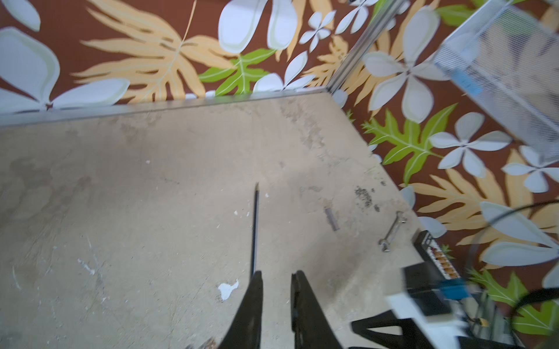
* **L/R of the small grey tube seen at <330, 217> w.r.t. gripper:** Right.
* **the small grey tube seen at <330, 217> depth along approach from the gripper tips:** 28.2 cm.
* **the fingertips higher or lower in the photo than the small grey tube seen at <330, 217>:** Lower.
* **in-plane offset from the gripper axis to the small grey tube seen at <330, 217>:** 11.7 cm right and 19.0 cm down.
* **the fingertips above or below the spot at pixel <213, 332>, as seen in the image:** Above.
